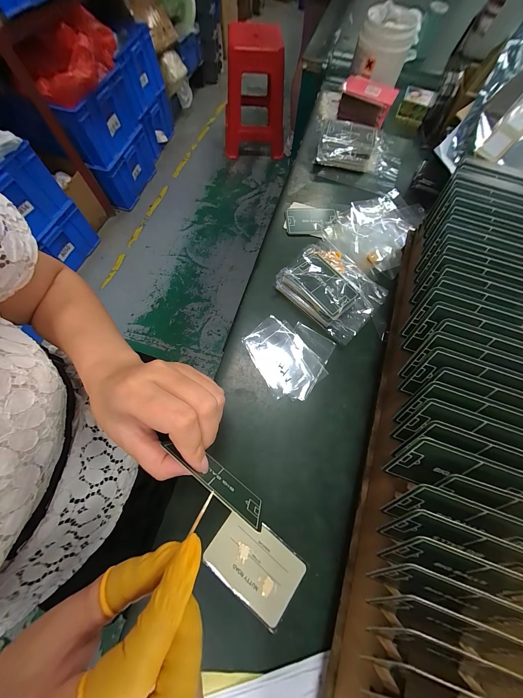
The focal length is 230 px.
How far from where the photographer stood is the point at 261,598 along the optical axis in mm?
204

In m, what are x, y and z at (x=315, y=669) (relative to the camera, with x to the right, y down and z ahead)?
(0.045, 0.267, 0.188)

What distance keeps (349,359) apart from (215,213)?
143.0 cm

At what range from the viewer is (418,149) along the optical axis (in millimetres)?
444

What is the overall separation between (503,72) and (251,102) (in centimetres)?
195.5

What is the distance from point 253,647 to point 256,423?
183 millimetres

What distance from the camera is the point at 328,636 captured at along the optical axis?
19.9 cm

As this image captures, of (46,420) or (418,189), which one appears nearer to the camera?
(46,420)

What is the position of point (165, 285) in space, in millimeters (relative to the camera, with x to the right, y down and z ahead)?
(-500, -335, 1186)

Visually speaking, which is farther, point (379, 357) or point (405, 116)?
point (405, 116)

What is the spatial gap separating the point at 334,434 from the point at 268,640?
183 millimetres

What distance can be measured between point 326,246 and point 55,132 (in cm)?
141.5

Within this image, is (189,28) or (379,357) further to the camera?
(189,28)

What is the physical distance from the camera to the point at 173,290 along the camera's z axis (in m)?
1.18

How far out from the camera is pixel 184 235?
51.83 inches

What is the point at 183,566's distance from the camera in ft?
0.39

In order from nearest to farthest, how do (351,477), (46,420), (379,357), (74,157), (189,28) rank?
(46,420)
(351,477)
(379,357)
(74,157)
(189,28)

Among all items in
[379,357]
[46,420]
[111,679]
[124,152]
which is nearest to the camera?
[111,679]

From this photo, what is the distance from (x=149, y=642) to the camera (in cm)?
9.8

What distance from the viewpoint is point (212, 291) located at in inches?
46.05

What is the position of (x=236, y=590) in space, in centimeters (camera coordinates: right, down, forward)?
(-2.3, 21.8, 20.5)

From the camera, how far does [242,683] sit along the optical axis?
18.5cm

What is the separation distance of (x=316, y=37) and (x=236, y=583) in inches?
42.08
